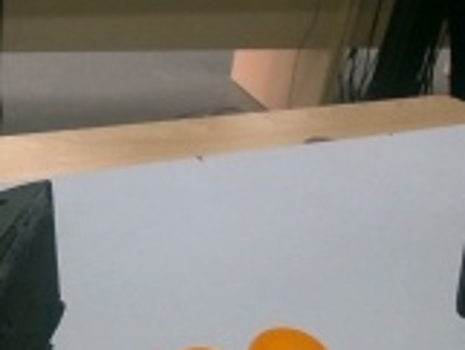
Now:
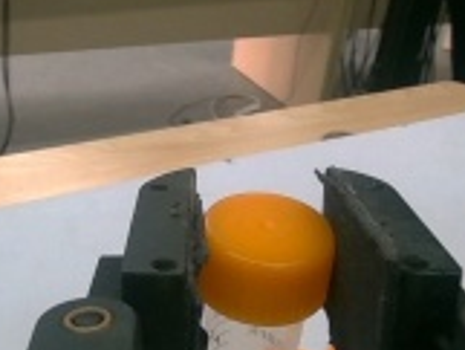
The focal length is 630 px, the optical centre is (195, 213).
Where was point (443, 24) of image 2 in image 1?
[443, 47]
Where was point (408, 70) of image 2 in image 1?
[406, 90]
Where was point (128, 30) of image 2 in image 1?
[124, 34]
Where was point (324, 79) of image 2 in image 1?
[322, 96]
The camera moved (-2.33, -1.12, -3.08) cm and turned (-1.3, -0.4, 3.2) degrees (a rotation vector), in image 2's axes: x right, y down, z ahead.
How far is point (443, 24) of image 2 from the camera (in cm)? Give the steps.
Same point in image 1: (443, 47)
Lens distortion: small
With the camera's turn undone = (443, 47) rotated by (1.3, 0.4, -3.2) degrees = (440, 17)
Shift in y = 17 - 24 = -7 px, too small to triangulate
Depth by eye ~ 160.6 cm
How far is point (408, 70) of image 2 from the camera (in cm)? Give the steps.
Same point in image 1: (406, 90)
Lens distortion: small
With the camera's turn undone = (406, 90) rotated by (1.3, 0.4, -3.2) degrees = (404, 63)
Shift in y = 63 - 70 = -7 px, too small to triangulate
Depth by eye ~ 164.0 cm
